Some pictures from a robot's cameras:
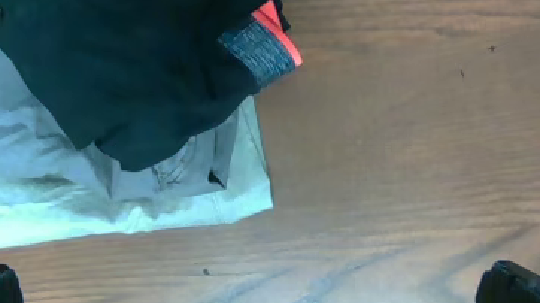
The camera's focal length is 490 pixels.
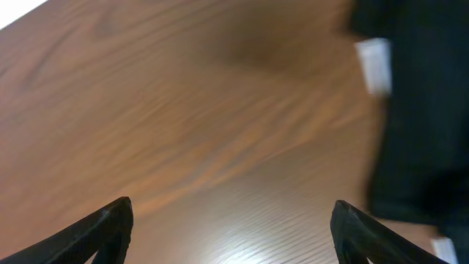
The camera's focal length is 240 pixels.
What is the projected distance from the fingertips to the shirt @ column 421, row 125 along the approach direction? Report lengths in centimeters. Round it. Still 16 cm.
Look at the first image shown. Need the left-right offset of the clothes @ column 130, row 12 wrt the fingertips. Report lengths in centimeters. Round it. For the clothes @ column 130, row 12: 8 cm left.
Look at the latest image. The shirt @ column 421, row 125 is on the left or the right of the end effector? Right!
